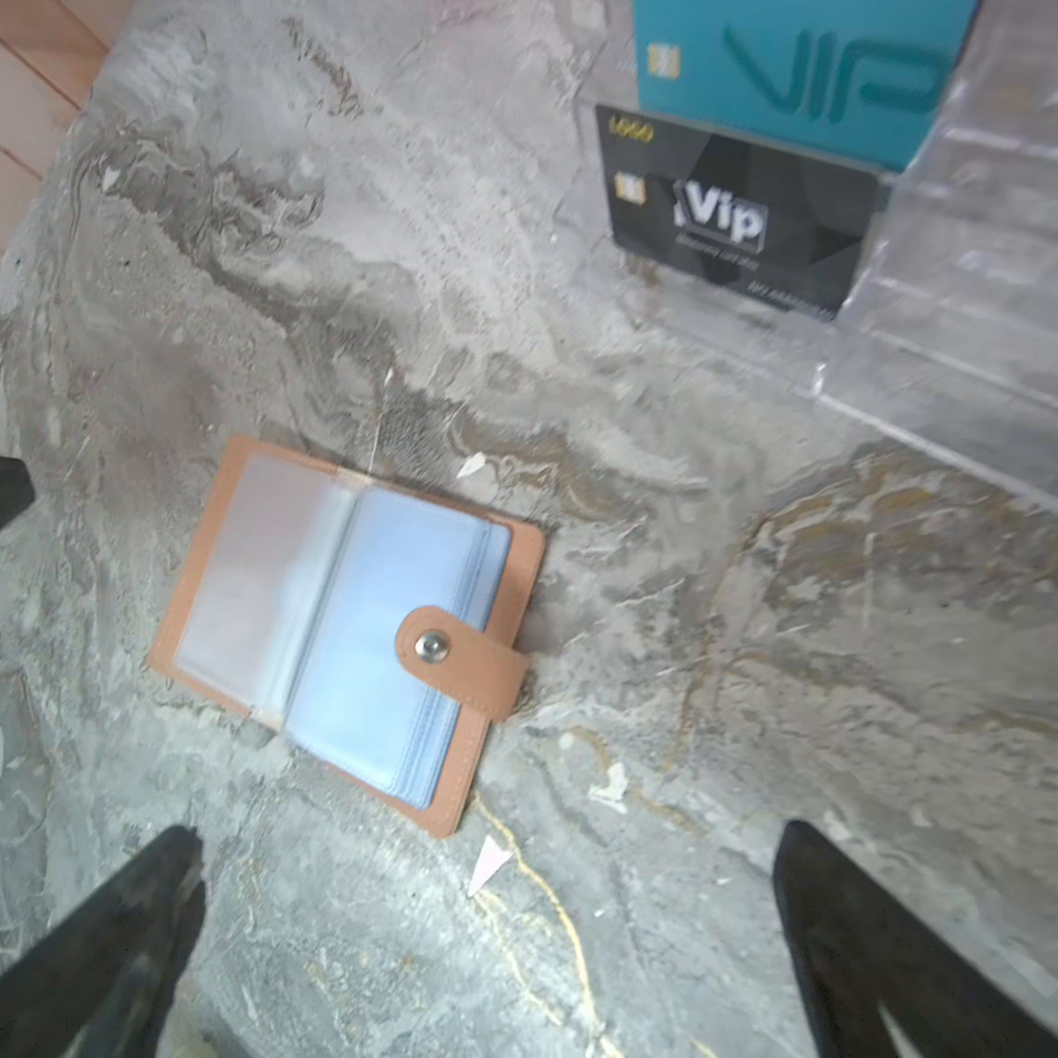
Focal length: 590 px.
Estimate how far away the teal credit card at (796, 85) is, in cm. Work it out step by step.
True size ≈ 8.2 cm
Edges: (638, 85), (948, 85)
Size in pixels = 948 − 638 = 310 px
Depth = focal length × true size ÷ size in pixels = 590 × 8.2 ÷ 310 = 15.6 cm
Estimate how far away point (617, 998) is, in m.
0.171
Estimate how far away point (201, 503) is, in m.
0.298
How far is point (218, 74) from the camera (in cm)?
39.4
